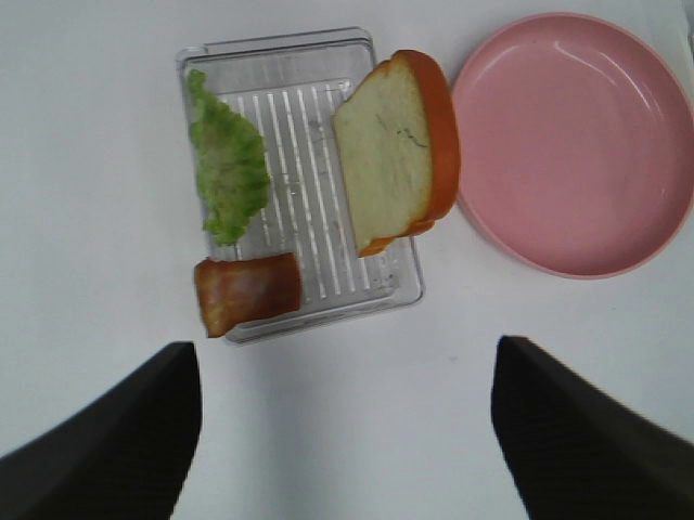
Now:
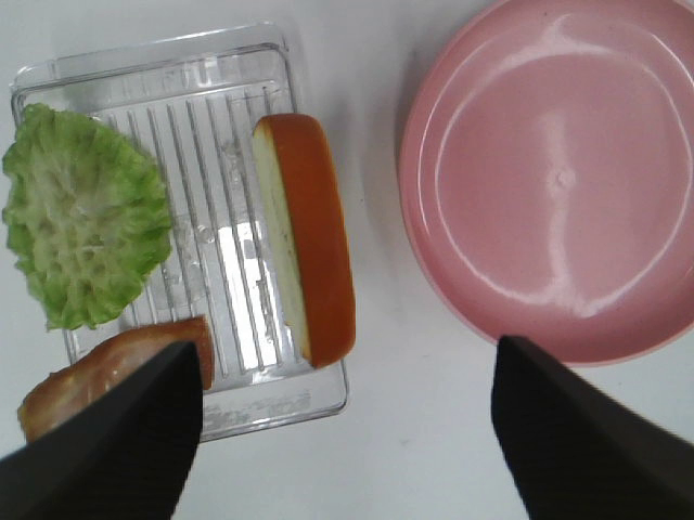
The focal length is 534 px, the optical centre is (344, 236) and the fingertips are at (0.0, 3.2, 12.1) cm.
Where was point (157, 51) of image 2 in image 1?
[275, 46]
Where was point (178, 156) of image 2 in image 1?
[278, 130]
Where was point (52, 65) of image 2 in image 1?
[205, 48]
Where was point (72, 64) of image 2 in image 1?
[217, 48]
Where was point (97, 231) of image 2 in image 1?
[219, 177]
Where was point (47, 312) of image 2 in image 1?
[202, 216]
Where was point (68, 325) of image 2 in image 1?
[213, 232]
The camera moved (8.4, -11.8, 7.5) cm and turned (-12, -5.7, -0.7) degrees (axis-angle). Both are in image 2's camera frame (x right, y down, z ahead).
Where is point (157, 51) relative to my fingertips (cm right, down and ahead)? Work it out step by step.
Match in image 1: (275, 46)
Lens distortion: small
With the camera's turn undone = (275, 46) rotated by (12, 5.7, 0.7) degrees = (328, -91)
Disparity in x = 328 - 157 = 171 px
Pixels from centre = 328 - 344 = -16 px
Depth = (focal length * move right - pixels from centre * move ahead) / disparity = (534 * 8.4 - (-16) * 7.5) / 171 = (4485.6 - (-120)) / 171 = 4605.6 / 171 = 26.9 cm
Right of the camera = (x - centre x) * depth / focal length = (157 - 344) * 26.9 / 534 = -9.4 cm
Down from the camera = (y - centre y) * depth / focal length = (51 - 236) * 26.9 / 534 = -9.3 cm
Offset = (right, down, depth) - fingertips = (-9.4, -9.3, 26.9) - (0.0, 3.2, 12.1) = (-9.4, -12.5, 14.8) cm
Is that point where the fingertips would close? no
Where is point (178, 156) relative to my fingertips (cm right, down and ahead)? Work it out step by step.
Match in image 1: (278, 130)
Lens distortion: small
With the camera's turn undone = (278, 130) rotated by (12, 5.7, 0.7) degrees = (331, 8)
Disparity in x = 331 - 178 = 153 px
Pixels from centre = 331 - 344 = -13 px
Depth = (focal length * move right - pixels from centre * move ahead) / disparity = (534 * 8.4 - (-13) * 7.5) / 153 = (4485.6 - (-97.5)) / 153 = 4583.1 / 153 = 30.0 cm
Right of the camera = (x - centre x) * depth / focal length = (178 - 344) * 30.0 / 534 = -9.3 cm
Down from the camera = (y - centre y) * depth / focal length = (156 - 236) * 30.0 / 534 = -4.5 cm
Offset = (right, down, depth) - fingertips = (-9.3, -4.5, 30.0) - (0.0, 3.2, 12.1) = (-9.3, -7.7, 17.9) cm
Is that point where the fingertips would close? no
